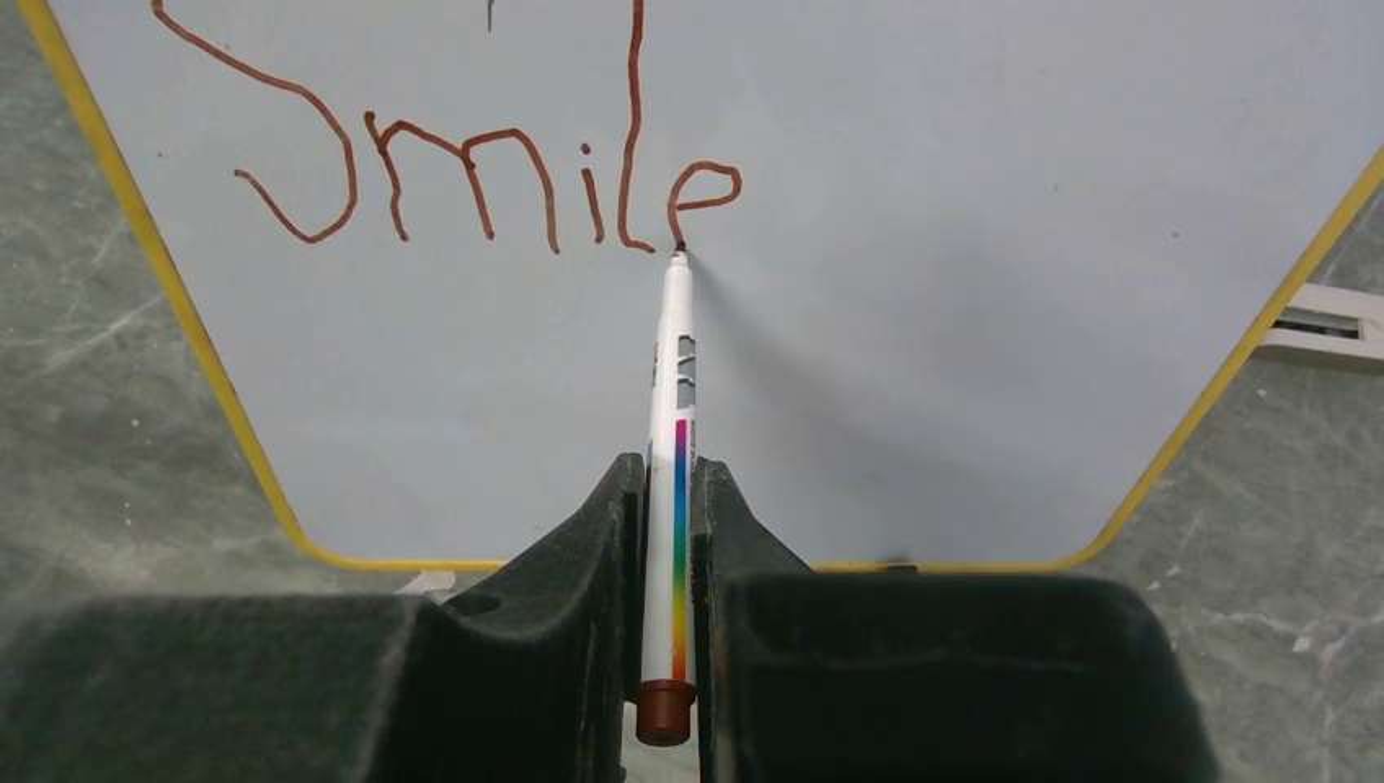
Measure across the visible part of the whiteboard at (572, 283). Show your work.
True span ≈ 34.4 cm
Endpoints: (168, 283), (1290, 283)
Apparent span = 1290 − 168 = 1122 px
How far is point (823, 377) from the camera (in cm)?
24.1
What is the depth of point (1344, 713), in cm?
36.1
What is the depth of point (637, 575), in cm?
11.4
